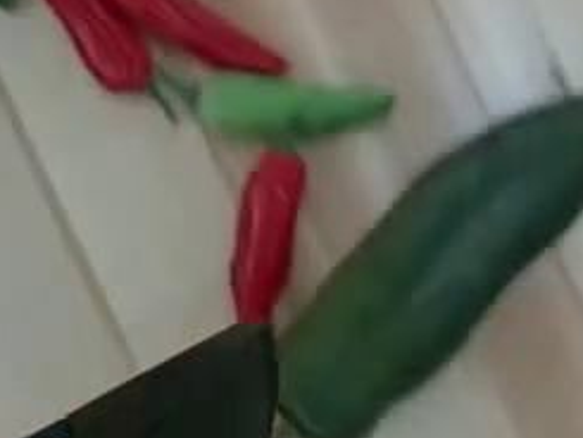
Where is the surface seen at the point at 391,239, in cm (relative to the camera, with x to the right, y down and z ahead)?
(2.6, 0.5, 20.0)

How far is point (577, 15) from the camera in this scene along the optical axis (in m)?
0.222

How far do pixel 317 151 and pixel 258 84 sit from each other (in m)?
0.025

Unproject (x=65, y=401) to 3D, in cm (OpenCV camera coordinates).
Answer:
(-6.2, 5.1, 23.6)

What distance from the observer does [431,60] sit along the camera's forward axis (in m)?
0.227

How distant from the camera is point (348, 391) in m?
0.194

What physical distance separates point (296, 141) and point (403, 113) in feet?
0.106

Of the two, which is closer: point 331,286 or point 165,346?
point 331,286

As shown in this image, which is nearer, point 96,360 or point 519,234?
point 519,234

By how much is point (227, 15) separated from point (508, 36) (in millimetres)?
83

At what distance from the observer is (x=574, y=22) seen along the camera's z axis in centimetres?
22.2

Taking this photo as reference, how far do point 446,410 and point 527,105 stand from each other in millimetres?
94

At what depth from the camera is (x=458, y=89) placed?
22.5 cm

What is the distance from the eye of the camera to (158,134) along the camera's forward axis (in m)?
0.236

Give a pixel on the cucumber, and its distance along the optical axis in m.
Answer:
[450,263], 0.196 m

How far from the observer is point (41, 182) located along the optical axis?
24.0cm

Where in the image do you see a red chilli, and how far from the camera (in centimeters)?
[262, 232], 22.0 centimeters

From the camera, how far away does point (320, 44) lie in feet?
0.761

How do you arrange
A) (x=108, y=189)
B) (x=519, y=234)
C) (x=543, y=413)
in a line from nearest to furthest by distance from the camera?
(x=519, y=234) < (x=543, y=413) < (x=108, y=189)
